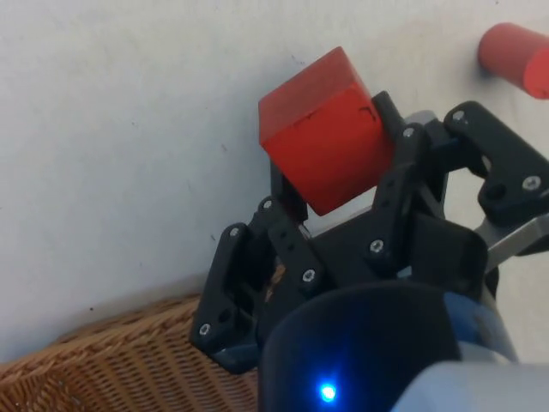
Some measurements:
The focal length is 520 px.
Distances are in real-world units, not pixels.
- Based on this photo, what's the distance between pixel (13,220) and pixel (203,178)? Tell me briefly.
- Pixel (13,220) and pixel (203,178) sit about 0.135 meters from each other.
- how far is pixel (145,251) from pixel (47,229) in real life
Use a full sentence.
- A string stretched from pixel (47,229) to pixel (145,251) would measure 0.067 meters.
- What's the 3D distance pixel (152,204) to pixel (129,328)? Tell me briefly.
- Between pixel (152,204) and pixel (129,328), the distance is 0.083 meters.
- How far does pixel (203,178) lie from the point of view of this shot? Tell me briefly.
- The picture puts pixel (203,178) at a depth of 0.349 meters.
